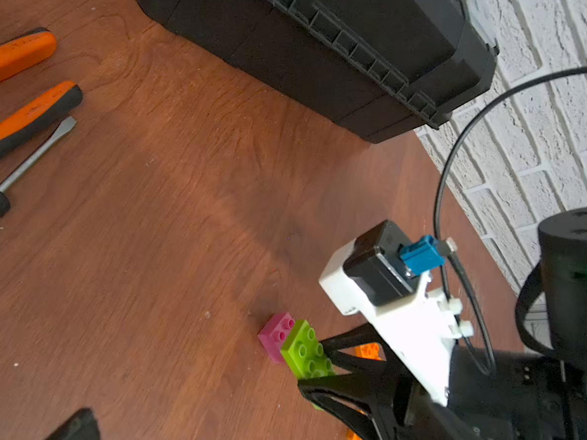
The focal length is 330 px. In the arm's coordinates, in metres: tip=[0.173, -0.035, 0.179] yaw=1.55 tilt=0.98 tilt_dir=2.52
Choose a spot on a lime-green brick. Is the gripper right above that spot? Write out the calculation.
Lime-green brick: pixel (303, 353)
Where the gripper would land: (95, 368)
Gap right in the picture ≈ 0.153 m
Gap up in the picture ≈ 0.005 m
Picture right, in the arm's axes = (cos(yaw), sin(yaw)) = (cos(1.55), sin(1.55)) = (0.021, 1.000)
Picture up, in the arm's axes = (-sin(yaw), cos(yaw)) = (-1.000, 0.021)
Move = gap right · picture right + gap up · picture up = 0.153 · (0.021, 1.000) + 0.005 · (-1.000, 0.021) = (-0.002, 0.153) m
New position = tip + move = (0.173, -0.035) + (-0.002, 0.153) = (0.171, 0.118) m
Length of the move = √((-0.002)² + 0.153²) = 0.153 m
Lined up (within 0.02 m)? 0.153 ≥ 0.02, so no
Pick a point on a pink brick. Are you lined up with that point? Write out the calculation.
Pink brick: pixel (277, 328)
Where the gripper would land: (95, 368)
Gap right in the picture ≈ 0.148 m
Gap up in the picture ≈ 0.025 m
Picture right, in the arm's axes = (cos(yaw), sin(yaw)) = (cos(1.55), sin(1.55)) = (0.021, 1.000)
Picture up, in the arm's axes = (-sin(yaw), cos(yaw)) = (-1.000, 0.021)
Move = gap right · picture right + gap up · picture up = 0.148 · (0.021, 1.000) + 0.025 · (-1.000, 0.021) = (-0.022, 0.149) m
New position = tip + move = (0.173, -0.035) + (-0.022, 0.149) = (0.151, 0.114) m
Length of the move = √((-0.022)² + 0.149²) = 0.151 m
Lined up (within 0.02 m)? 0.151 ≥ 0.02, so no
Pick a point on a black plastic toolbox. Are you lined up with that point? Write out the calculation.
Black plastic toolbox: pixel (342, 11)
Where the gripper would land: (95, 368)
Gap right in the picture ≈ 0.140 m
Gap up in the picture ≈ 0.283 m
Picture right, in the arm's axes = (cos(yaw), sin(yaw)) = (cos(1.55), sin(1.55)) = (0.021, 1.000)
Picture up, in the arm's axes = (-sin(yaw), cos(yaw)) = (-1.000, 0.021)
Move = gap right · picture right + gap up · picture up = 0.140 · (0.021, 1.000) + 0.283 · (-1.000, 0.021) = (-0.280, 0.146) m
New position = tip + move = (0.173, -0.035) + (-0.280, 0.146) = (-0.107, 0.111) m
Length of the move = √((-0.280)² + 0.146²) = 0.316 m
Lined up (within 0.02 m)? 0.316 ≥ 0.02, so no
